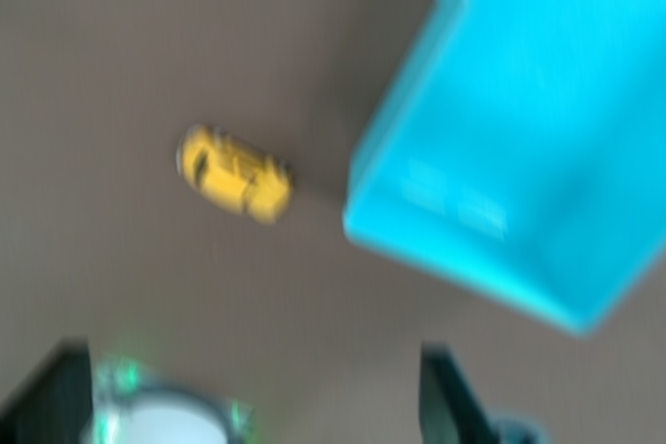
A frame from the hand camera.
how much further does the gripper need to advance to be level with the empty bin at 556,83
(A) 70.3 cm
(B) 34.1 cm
(B) 34.1 cm
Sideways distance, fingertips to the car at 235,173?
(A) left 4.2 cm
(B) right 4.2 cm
(A) left 4.2 cm
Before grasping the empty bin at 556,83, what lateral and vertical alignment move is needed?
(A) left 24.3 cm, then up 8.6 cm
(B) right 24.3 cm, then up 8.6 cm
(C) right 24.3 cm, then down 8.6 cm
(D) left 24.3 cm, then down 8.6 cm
(B) right 24.3 cm, then up 8.6 cm
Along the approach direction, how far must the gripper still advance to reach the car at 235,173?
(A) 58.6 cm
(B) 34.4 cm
(B) 34.4 cm
